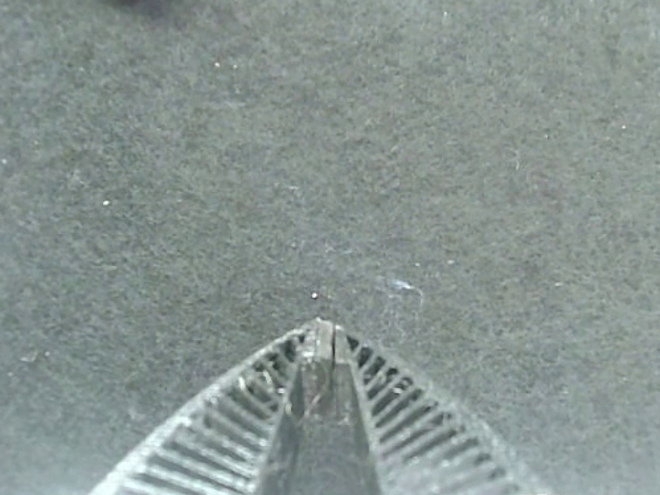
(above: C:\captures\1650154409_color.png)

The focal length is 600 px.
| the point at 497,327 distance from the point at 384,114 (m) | 0.06 |
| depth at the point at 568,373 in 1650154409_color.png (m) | 0.14 |
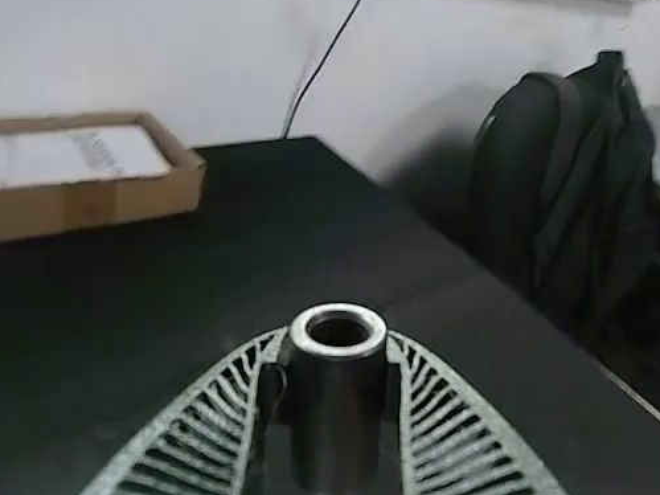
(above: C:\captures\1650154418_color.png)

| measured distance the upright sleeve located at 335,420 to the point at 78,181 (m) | 0.46 |
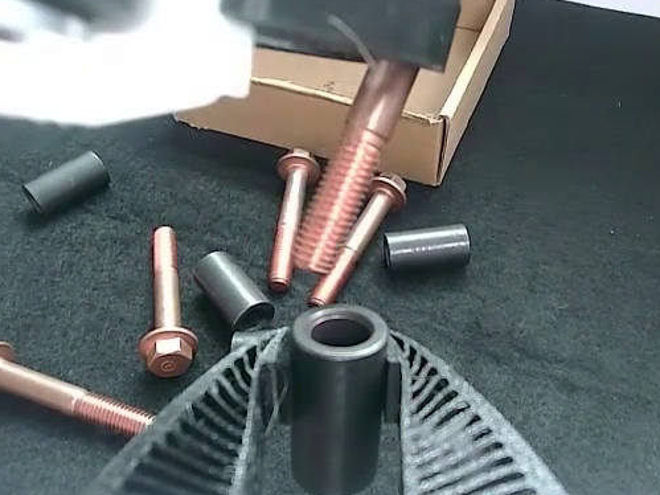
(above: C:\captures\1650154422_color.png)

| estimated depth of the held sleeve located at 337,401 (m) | 0.12 |
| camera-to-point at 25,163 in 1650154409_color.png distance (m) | 0.15 |
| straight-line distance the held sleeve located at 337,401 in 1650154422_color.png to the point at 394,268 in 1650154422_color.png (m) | 0.15 |
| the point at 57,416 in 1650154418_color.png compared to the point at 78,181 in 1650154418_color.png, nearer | point at 57,416 in 1650154418_color.png |
